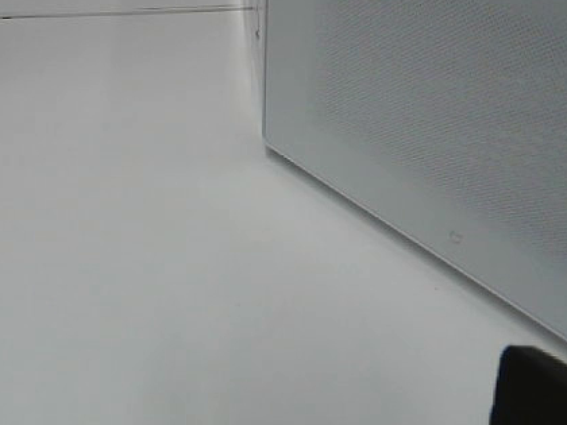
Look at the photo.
Is the spot at (6,188) nearer the camera than the spot at (519,0) is? (yes/no)
=> no
Please verify whether the lens is less than 0.6 m from the spot at (274,78). (yes/no)
=> yes
camera to the spot at (172,302) distance pls
(in metres) Number only.
=> 0.448
In this picture, how far from the camera is the spot at (155,325) in metres? Number only.
=> 0.435
Compute the depth of the spot at (95,38) in camera coordinates. (in metres) Number only.
=> 0.676
Work out how far the spot at (6,188) is from the spot at (519,0). (in metres) Number only.
=> 0.398
the depth at the spot at (6,347) in metres? Number only.
=> 0.422
